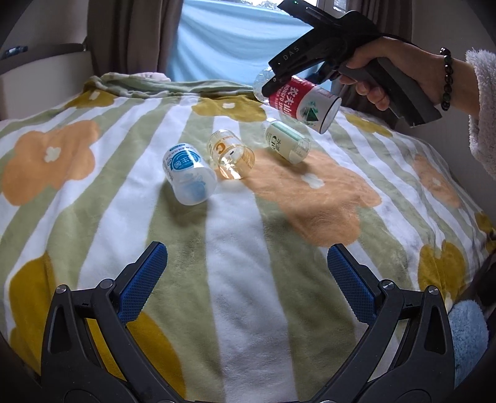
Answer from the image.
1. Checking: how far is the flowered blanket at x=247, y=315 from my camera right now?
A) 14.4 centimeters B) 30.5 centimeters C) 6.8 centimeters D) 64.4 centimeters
A) 14.4 centimeters
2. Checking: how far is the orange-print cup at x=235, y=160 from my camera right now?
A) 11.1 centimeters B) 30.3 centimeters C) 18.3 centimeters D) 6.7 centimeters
B) 30.3 centimeters
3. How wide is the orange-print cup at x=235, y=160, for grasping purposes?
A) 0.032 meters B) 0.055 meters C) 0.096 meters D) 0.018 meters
B) 0.055 meters
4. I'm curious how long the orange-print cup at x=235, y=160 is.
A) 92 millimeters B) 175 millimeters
A) 92 millimeters
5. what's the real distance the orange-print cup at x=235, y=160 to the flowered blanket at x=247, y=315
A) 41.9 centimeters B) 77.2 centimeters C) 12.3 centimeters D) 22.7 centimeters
D) 22.7 centimeters
